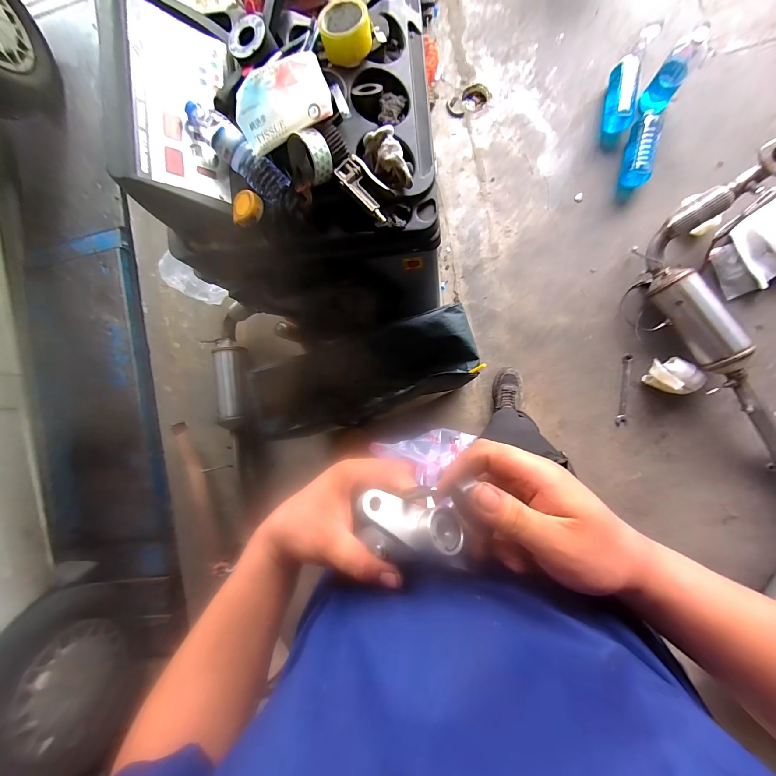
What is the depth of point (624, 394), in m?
1.224
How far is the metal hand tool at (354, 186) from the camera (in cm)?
60.7
